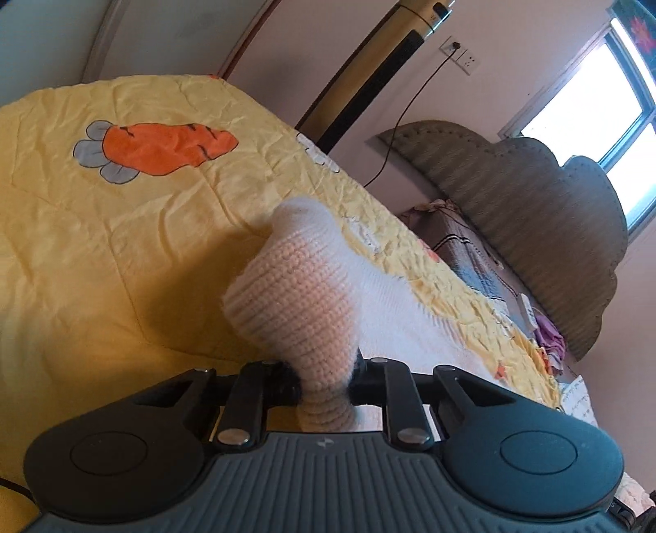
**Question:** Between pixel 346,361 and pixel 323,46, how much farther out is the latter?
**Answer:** 36.1 inches

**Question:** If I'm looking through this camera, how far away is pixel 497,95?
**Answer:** 39.4 inches

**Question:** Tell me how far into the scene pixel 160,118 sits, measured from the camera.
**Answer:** 11.7 inches

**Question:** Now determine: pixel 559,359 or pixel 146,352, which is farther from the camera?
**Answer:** pixel 559,359

